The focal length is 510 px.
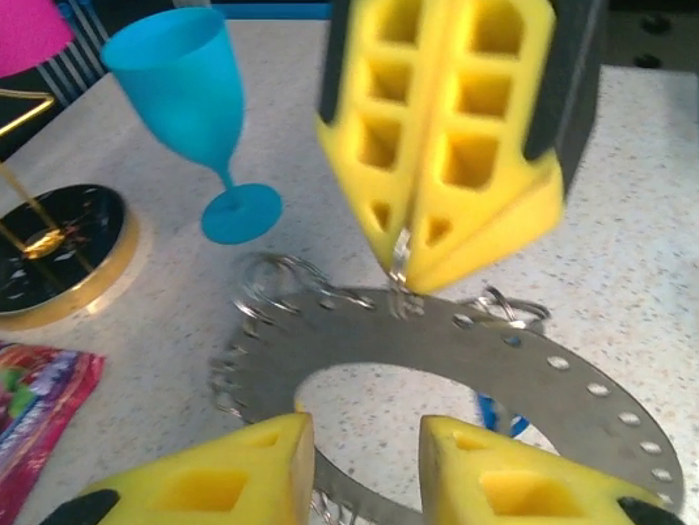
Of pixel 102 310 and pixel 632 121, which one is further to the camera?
pixel 632 121

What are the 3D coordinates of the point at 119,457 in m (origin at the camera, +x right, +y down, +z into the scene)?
(-0.147, 0.125, 0.328)

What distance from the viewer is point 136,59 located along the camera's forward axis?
13.87 inches

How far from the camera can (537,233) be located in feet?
0.346

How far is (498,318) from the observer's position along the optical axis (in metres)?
0.110

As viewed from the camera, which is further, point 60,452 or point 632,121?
point 632,121

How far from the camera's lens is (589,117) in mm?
98

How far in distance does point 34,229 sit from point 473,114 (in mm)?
472

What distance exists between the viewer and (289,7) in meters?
0.741

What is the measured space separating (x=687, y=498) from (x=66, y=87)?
753 mm

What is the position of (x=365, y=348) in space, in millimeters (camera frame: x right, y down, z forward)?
(4, 21, 126)

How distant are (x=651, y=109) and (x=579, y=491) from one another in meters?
0.488

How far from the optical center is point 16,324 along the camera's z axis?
0.405 m

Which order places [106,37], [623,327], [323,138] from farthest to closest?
[106,37] > [623,327] > [323,138]

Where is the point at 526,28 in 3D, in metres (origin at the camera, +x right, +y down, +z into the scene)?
(0.030, -0.040, 0.086)

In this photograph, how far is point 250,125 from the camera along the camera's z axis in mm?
548

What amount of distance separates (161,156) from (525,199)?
512 millimetres

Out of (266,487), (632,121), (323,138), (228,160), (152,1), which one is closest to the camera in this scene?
(266,487)

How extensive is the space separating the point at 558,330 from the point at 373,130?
0.885 feet

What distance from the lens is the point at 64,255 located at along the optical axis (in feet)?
1.413

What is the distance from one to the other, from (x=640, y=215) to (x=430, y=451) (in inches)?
14.30

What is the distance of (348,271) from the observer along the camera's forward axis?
0.394 m
